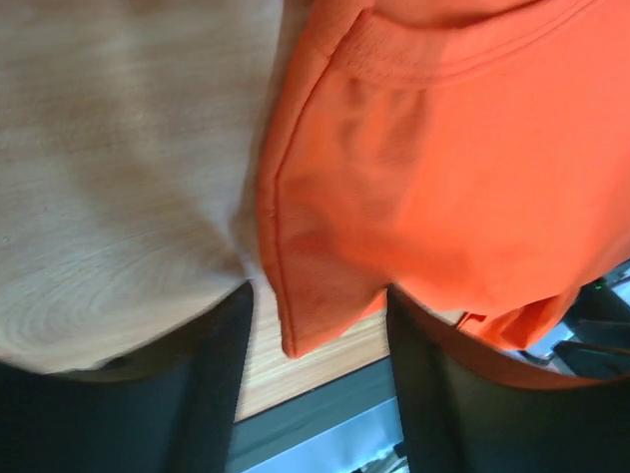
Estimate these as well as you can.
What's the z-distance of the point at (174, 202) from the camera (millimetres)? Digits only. 110
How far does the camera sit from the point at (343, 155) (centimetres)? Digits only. 11.9
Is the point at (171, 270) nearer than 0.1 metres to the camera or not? no
